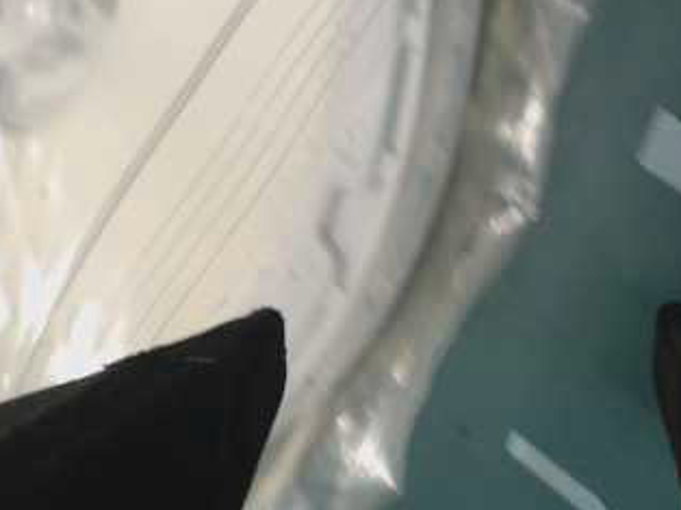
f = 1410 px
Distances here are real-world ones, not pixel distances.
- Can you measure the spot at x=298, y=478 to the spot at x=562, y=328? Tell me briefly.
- 6 cm or so.
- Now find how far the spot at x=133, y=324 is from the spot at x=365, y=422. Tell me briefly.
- About 4 cm, straight-line.
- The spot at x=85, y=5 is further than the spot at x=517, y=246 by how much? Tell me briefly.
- 4 cm behind.
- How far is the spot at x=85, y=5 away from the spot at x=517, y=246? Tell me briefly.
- They're about 8 cm apart.
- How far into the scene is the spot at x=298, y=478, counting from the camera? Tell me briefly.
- 21 cm, roughly.
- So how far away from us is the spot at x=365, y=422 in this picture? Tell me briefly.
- 20 cm.
